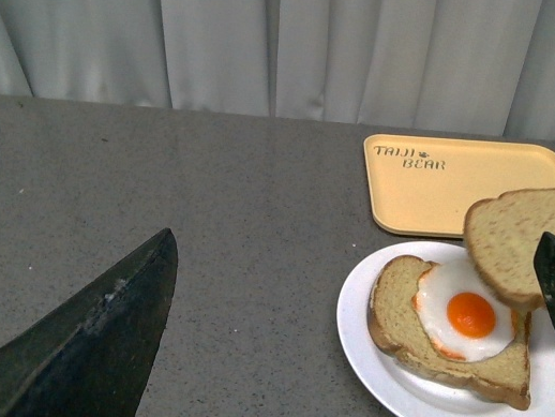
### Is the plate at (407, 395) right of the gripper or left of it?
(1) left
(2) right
2

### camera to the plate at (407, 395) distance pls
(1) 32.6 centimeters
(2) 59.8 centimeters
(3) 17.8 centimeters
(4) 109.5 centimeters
1

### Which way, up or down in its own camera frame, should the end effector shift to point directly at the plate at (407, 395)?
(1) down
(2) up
1

